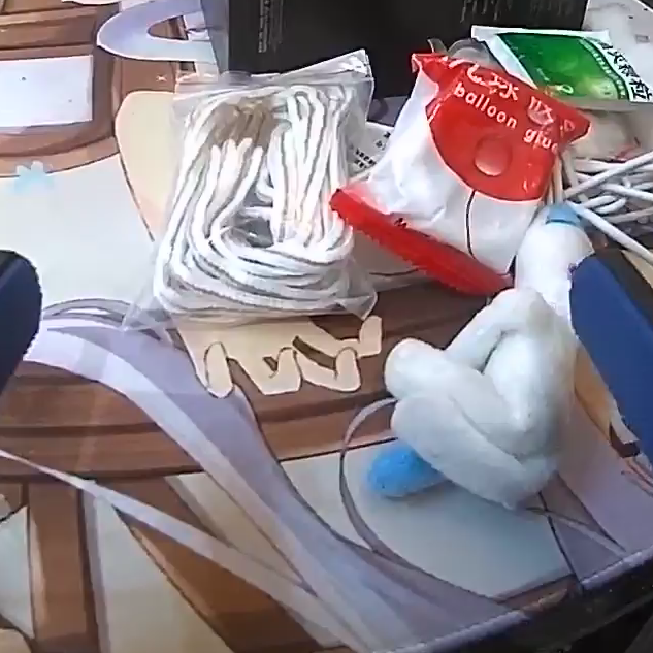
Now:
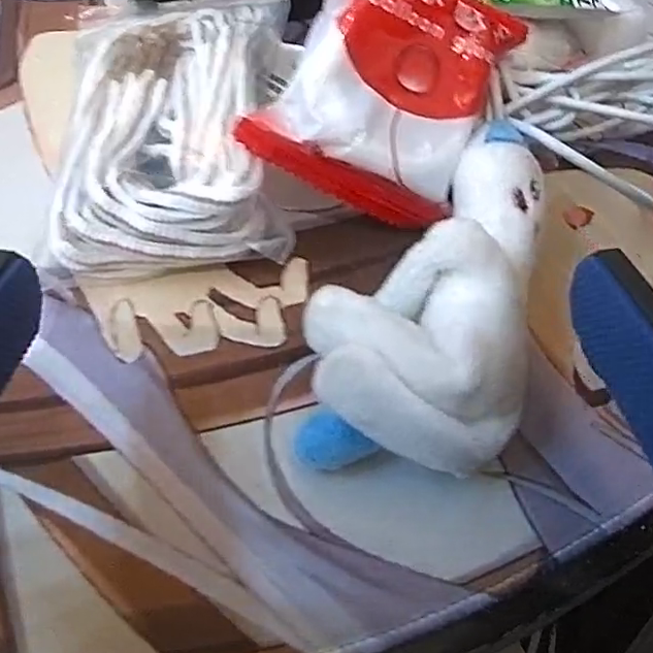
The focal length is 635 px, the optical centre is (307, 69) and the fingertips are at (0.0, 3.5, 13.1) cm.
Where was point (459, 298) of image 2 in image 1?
[520, 355]
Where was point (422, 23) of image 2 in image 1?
[499, 115]
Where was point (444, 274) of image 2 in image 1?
[507, 334]
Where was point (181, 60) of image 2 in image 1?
[276, 131]
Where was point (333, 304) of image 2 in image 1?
[412, 355]
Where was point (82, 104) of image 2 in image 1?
[185, 165]
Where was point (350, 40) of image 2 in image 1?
[435, 128]
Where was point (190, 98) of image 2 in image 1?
[288, 168]
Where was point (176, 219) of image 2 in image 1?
[275, 275]
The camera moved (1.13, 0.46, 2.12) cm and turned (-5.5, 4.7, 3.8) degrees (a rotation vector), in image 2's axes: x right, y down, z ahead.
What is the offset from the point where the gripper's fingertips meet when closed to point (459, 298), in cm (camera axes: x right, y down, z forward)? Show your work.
Same point in image 1: (520, 355)
Lens distortion: too large to triangulate
Depth ≈ 11.3 cm
Right of the camera ≈ 2.9 cm
Down from the camera ≈ 4.4 cm
From the fingertips = (right, down, depth) - fingertips = (2.9, 4.4, 11.3) - (0.0, 3.5, 13.1) = (2.9, 0.9, -1.8) cm
Between the fingers? maybe
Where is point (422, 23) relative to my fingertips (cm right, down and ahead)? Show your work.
Same point in image 1: (499, 115)
Lens distortion: too large to triangulate
Depth ≈ 15.7 cm
Right of the camera = (x - centre x) * depth / focal length = (422 - 307) * 15.7 / 635 = 2.8 cm
Down from the camera = (y - centre y) * depth / focal length = (23 - 69) * 15.7 / 635 = -1.1 cm
From the fingertips = (right, down, depth) - fingertips = (2.8, -1.1, 15.7) - (0.0, 3.5, 13.1) = (2.8, -4.6, 2.6) cm
Between the fingers? no
